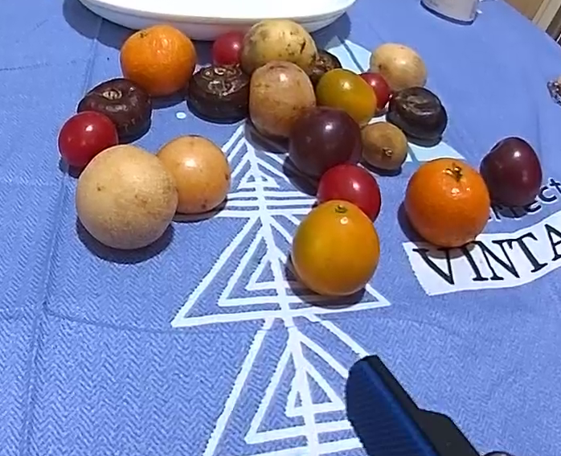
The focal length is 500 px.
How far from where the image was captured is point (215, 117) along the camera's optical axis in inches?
11.26

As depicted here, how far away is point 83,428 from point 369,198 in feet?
0.517

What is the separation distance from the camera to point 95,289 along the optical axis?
19.3 centimetres

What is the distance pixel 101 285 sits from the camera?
7.72 inches

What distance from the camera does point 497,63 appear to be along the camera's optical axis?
43.6 cm

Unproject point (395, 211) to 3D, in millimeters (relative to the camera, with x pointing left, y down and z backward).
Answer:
(-63, -9, -263)

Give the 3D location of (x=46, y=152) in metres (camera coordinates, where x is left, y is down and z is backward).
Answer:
(0.126, -0.042, -0.245)

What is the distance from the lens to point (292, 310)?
0.206 m

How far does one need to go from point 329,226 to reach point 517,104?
0.283 meters

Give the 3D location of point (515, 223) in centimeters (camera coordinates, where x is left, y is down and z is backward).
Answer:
(-14.5, -0.2, -27.7)

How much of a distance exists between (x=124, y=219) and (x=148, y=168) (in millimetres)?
24

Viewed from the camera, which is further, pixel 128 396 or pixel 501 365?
pixel 501 365

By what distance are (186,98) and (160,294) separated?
15.0 centimetres

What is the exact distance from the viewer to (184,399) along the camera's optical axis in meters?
0.168

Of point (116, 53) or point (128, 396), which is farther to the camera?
point (116, 53)

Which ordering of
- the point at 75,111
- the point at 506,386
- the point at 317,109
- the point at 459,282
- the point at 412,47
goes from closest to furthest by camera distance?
the point at 506,386
the point at 459,282
the point at 317,109
the point at 75,111
the point at 412,47

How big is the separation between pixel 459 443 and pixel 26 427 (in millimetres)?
140

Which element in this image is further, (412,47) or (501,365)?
(412,47)

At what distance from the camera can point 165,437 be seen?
157 millimetres

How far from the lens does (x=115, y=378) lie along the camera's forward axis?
0.168m

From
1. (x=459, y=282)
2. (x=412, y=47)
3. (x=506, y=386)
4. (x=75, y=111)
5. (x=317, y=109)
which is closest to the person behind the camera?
(x=506, y=386)

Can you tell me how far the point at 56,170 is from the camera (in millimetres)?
238

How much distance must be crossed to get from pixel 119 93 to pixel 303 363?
0.180m
